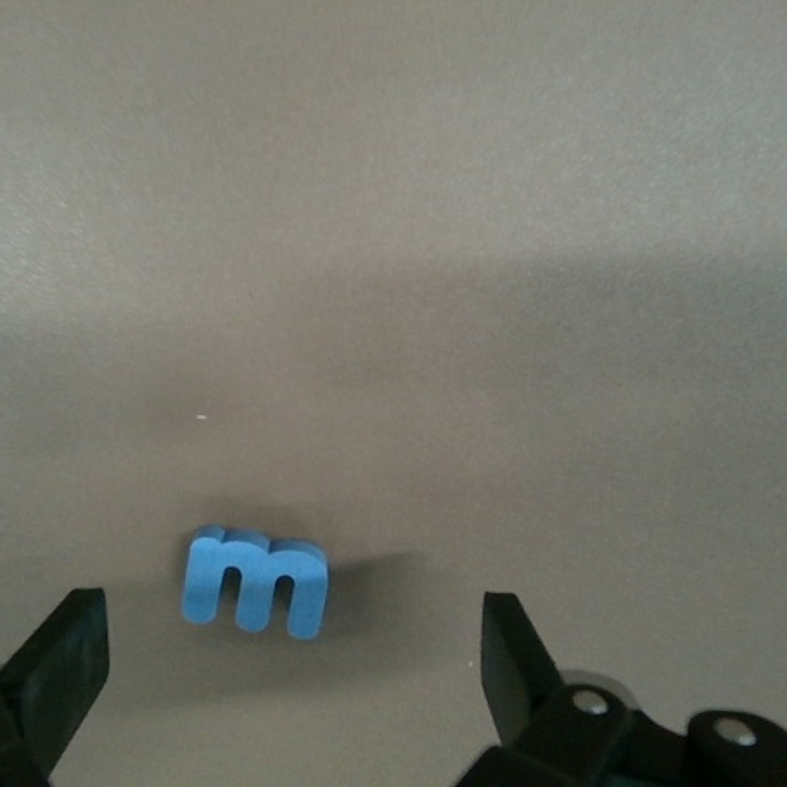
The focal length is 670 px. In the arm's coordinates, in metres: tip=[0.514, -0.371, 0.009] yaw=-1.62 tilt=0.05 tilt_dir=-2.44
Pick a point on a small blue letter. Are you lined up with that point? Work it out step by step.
Small blue letter: at (263, 561)
Going straight down, the gripper lands at: (294, 616)
Offset right in the picture ≈ -0.008 m
Offset up in the picture ≈ 0.016 m
Picture right, in the arm's axes = (cos(yaw), sin(yaw)) = (cos(-1.62), sin(-1.62)) = (-0.049, -0.999)
Picture up, in the arm's axes = (-sin(yaw), cos(yaw)) = (0.999, -0.049)
Move = offset right × picture right + offset up × picture up = -0.008 × (-0.049, -0.999) + 0.016 × (0.999, -0.049) = (0.016, 0.007) m
Target = tip + move = (0.514, -0.371) + (0.016, 0.007) = (0.530, -0.364) m
Length of the move = √(0.016² + 0.007²) = 0.017 m
Lined up (within 0.02 m)? 0.017 < 0.02, so yes
